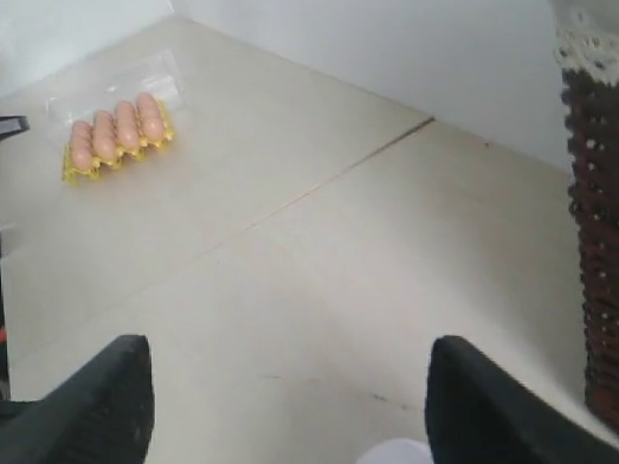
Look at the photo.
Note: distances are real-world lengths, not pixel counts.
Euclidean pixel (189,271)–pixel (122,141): 17.5 inches.
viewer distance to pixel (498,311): 23.6 inches.
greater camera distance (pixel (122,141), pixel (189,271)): Pixel (122,141).
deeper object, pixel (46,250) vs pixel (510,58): Pixel (46,250).
